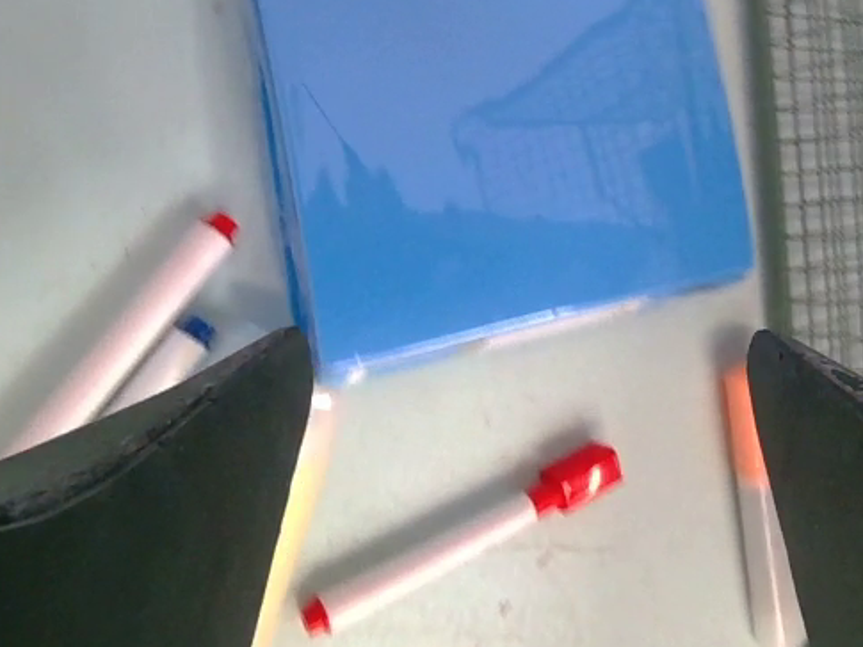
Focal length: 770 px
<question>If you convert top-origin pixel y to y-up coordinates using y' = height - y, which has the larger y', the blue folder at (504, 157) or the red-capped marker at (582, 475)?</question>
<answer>the blue folder</answer>
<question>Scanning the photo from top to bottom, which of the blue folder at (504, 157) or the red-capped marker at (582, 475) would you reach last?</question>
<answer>the red-capped marker</answer>
